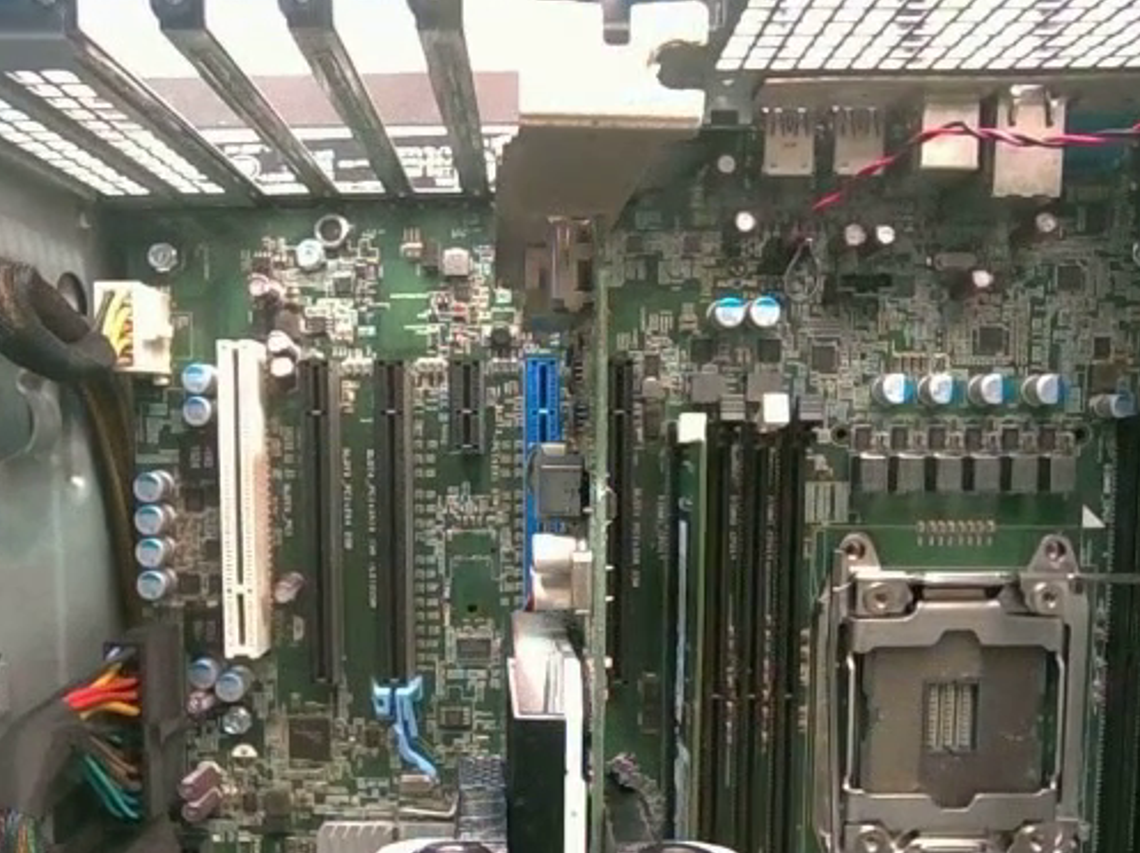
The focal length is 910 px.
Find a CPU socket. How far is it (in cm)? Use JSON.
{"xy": [950, 672], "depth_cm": 25.2}
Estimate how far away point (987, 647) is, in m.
0.25
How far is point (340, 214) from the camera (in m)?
0.25
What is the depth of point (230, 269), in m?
0.25
